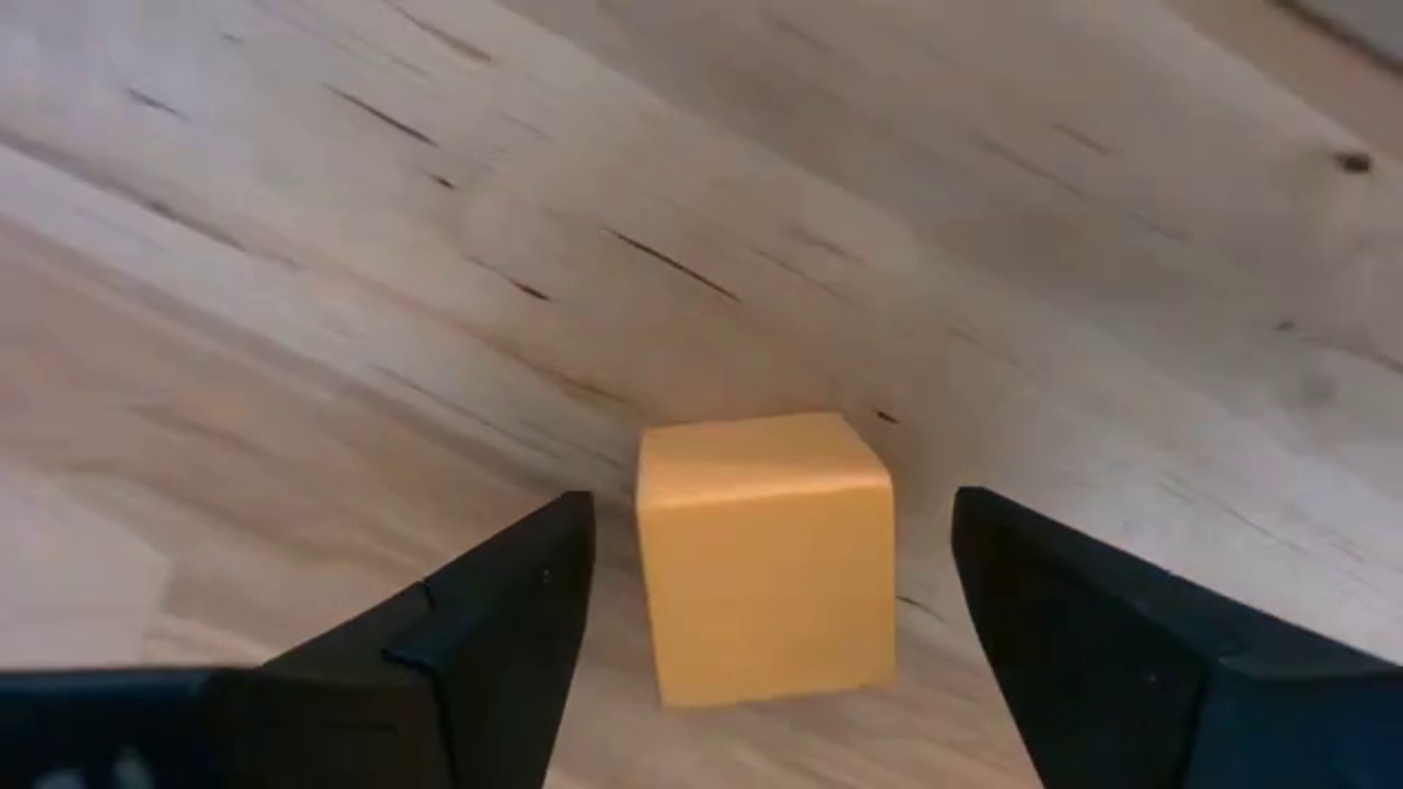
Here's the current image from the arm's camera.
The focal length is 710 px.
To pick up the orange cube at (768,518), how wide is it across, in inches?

1.2 in.

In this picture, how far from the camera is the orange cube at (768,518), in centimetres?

8.7 cm.

